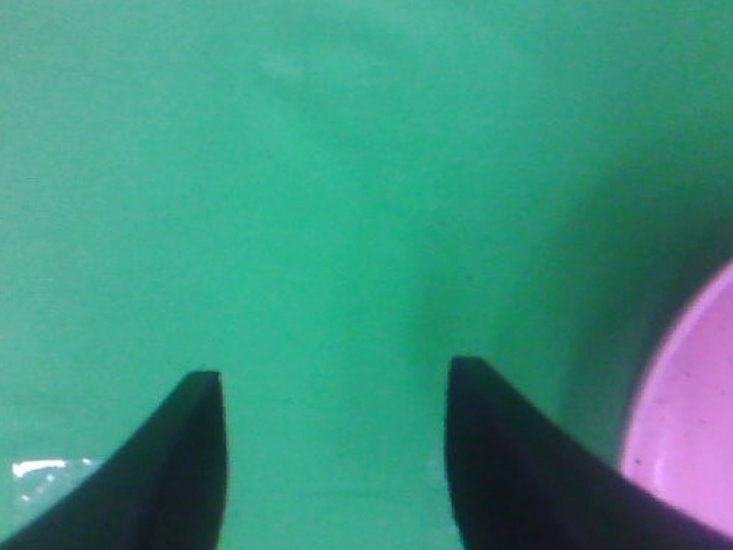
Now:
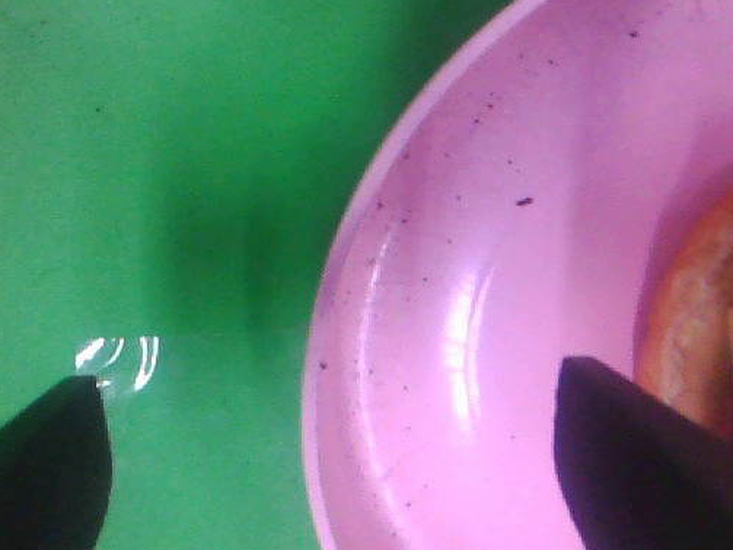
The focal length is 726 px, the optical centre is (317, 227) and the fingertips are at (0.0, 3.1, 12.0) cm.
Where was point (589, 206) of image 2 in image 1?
out of view
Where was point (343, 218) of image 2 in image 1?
[646, 365]
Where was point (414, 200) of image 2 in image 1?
[696, 361]
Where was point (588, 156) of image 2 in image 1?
out of view
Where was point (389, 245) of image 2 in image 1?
[677, 390]
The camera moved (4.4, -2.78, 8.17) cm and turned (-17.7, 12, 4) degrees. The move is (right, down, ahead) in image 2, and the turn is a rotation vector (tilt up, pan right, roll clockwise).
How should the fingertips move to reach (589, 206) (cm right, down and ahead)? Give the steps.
In image 1: out of view, so can't triangulate
Estimated depth ~ 16.8 cm
Right of the camera = (x - centre x) * depth / focal length = (589 - 317) * 16.8 / 726 = 6.3 cm
Down from the camera = (y - centre y) * depth / focal length = (206 - 227) * 16.8 / 726 = -0.5 cm
Offset = (right, down, depth) - fingertips = (6.3, -0.5, 16.8) - (0.0, 3.1, 12.0) = (6.3, -3.6, 4.8) cm
If I closed now, would that point be between the fingertips? no
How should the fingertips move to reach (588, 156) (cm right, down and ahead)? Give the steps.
In image 1: out of view, so can't triangulate
Estimated depth ~ 16.5 cm
Right of the camera = (x - centre x) * depth / focal length = (588 - 317) * 16.5 / 726 = 6.2 cm
Down from the camera = (y - centre y) * depth / focal length = (156 - 227) * 16.5 / 726 = -1.6 cm
Offset = (right, down, depth) - fingertips = (6.2, -1.6, 16.5) - (0.0, 3.1, 12.0) = (6.2, -4.7, 4.5) cm
If I closed now, would that point be between the fingertips? no
